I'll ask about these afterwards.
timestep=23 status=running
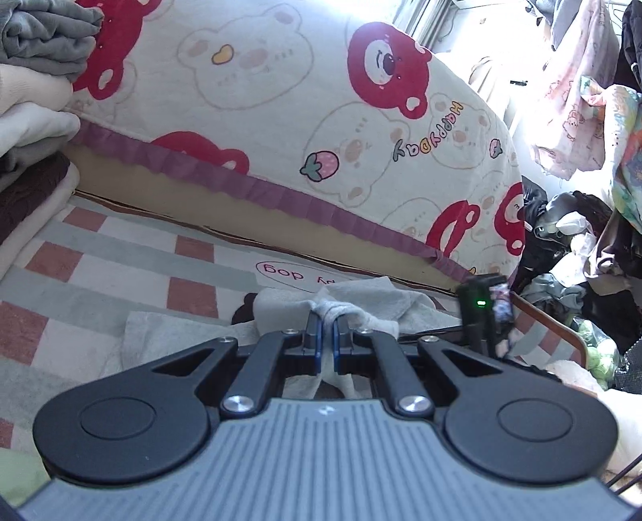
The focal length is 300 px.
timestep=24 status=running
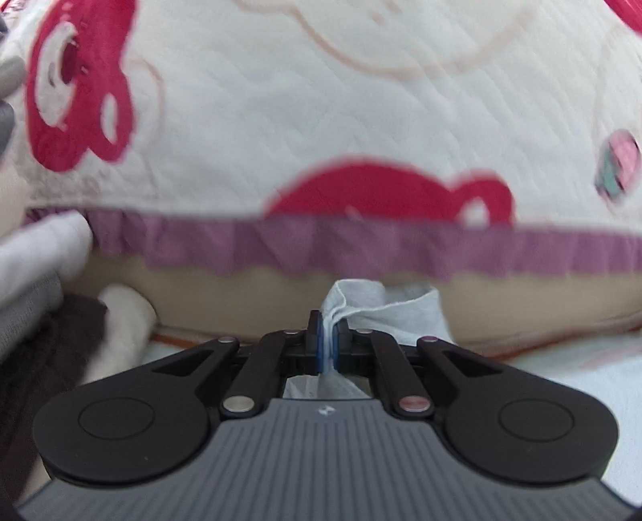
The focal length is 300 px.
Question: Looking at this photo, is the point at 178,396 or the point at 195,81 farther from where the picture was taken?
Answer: the point at 195,81

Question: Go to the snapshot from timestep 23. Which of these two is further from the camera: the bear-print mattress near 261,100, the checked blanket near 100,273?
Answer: the bear-print mattress

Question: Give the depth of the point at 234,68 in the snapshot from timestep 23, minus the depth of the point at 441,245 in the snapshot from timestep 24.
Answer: 23.4 cm

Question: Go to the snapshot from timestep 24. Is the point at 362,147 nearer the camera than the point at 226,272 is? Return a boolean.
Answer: true

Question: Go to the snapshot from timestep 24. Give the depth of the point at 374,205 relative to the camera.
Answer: roughly 18.8 cm

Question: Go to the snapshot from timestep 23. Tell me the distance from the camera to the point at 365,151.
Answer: roughly 56.5 cm

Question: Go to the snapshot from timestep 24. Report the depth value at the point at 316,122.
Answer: roughly 17.3 cm

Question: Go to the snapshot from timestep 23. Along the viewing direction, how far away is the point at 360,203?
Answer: roughly 60.6 cm

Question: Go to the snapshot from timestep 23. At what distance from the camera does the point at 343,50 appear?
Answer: roughly 48.5 cm

